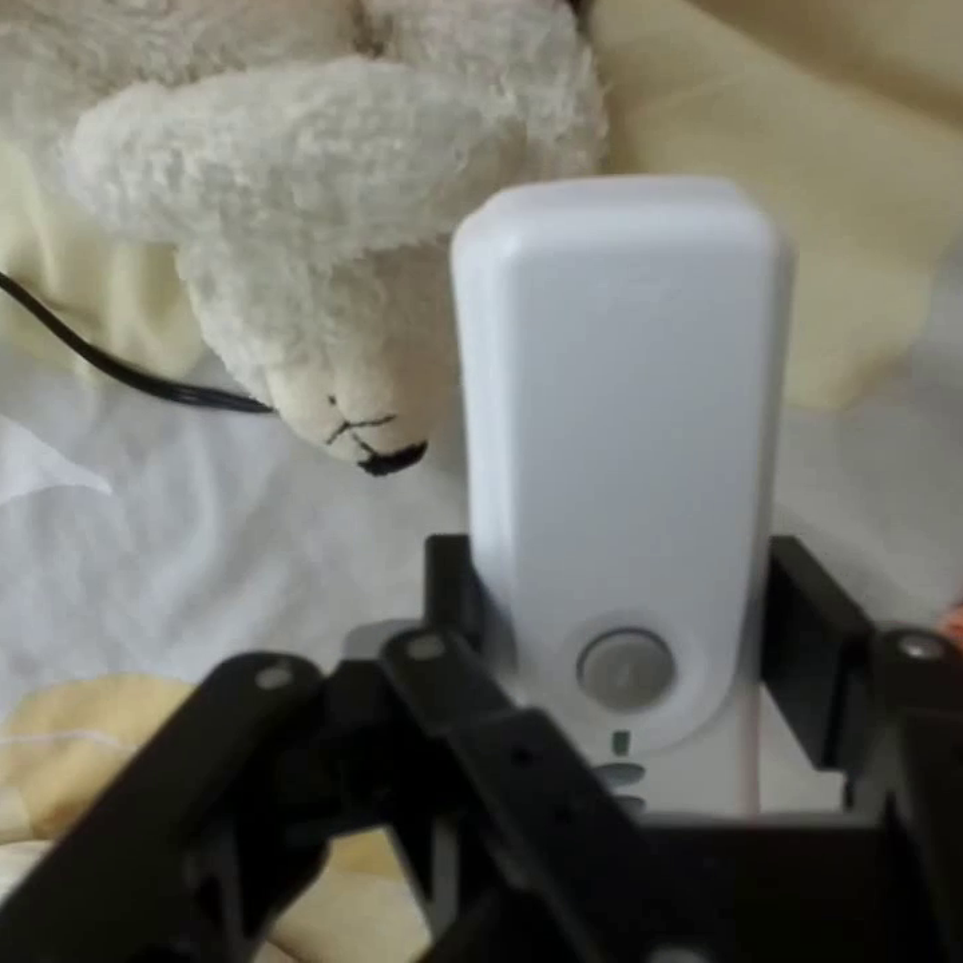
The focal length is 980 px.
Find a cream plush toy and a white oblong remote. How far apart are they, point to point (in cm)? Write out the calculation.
Cream plush toy: at (323, 175), depth ≈ 15.3 cm
White oblong remote: at (623, 403), depth ≈ 13.0 cm
Offset across the image ≈ 5.6 cm
Depth offset = 15.3 − 13.0 = 2.3 cm
Straight-line distance = √(offset across the image² + depth offset²) = √(5.6² + 2.3²) = 6.1 cm
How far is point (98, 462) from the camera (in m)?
0.31
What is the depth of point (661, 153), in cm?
19.8
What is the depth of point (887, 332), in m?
0.21
